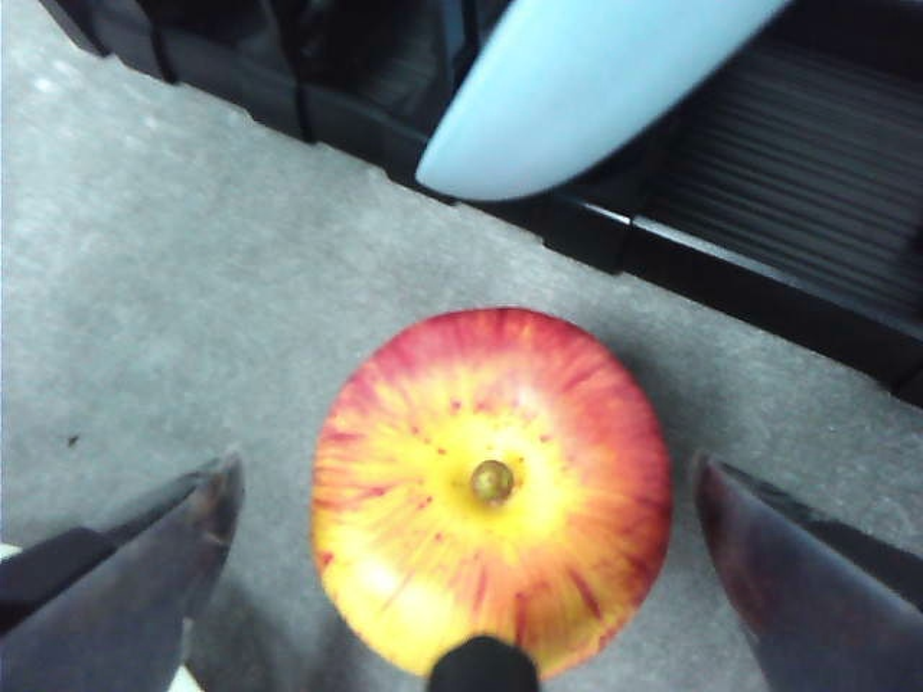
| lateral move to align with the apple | Right by 0.003 m |
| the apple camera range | 0.103 m |
